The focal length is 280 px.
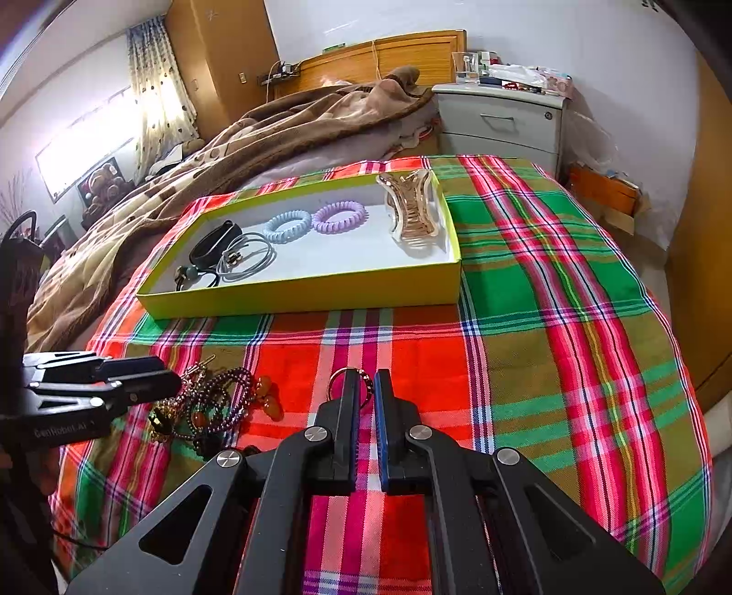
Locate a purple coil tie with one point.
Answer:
[338,215]

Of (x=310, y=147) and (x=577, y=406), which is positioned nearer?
(x=577, y=406)

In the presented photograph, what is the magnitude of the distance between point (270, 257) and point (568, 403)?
24.9 centimetres

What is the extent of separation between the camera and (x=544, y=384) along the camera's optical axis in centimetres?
12.4

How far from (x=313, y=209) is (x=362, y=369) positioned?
199 millimetres

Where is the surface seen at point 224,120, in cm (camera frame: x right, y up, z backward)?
(-99.0, 132.5, -149.4)

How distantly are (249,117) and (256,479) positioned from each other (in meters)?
1.577

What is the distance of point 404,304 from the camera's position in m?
0.175

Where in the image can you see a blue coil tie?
[286, 227]

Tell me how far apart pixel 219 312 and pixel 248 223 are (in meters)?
0.147

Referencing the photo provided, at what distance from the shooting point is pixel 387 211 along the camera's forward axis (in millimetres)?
253

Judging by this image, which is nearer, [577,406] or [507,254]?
[577,406]

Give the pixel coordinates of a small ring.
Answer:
(341,377)

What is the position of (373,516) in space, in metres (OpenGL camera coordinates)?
(0.004, -0.092, -0.100)

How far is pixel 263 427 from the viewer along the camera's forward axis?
5.45 inches

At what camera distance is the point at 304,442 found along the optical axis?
7.1 centimetres

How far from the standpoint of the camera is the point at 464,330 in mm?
157

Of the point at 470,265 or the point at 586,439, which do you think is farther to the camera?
the point at 470,265

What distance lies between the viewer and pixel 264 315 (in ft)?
0.642

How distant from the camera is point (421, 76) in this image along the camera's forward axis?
912mm

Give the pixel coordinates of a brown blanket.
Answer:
[255, 137]

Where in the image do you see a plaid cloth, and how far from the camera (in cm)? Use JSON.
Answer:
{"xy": [526, 294], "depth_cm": 16.4}
